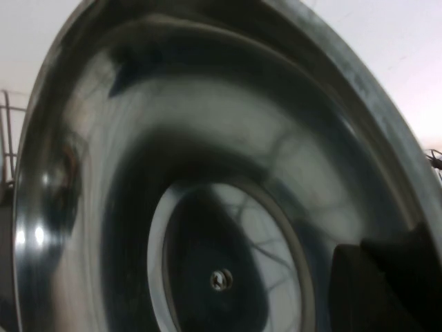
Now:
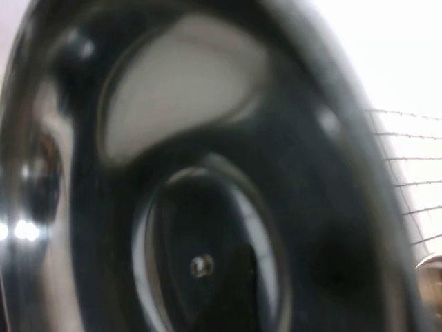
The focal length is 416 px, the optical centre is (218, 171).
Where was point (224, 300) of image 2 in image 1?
on the gripper
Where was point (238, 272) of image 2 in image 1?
on the gripper
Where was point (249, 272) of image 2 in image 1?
on the gripper
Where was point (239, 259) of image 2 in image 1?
on the gripper
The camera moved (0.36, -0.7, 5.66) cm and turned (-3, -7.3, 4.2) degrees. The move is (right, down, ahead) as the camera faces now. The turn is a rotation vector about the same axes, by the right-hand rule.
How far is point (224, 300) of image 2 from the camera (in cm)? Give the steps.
In image 1: it moves with the camera, so can't triangulate
Estimated depth ≈ 8.4 cm
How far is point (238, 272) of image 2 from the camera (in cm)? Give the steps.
In image 1: it moves with the camera, so can't triangulate
Estimated depth ≈ 9.6 cm
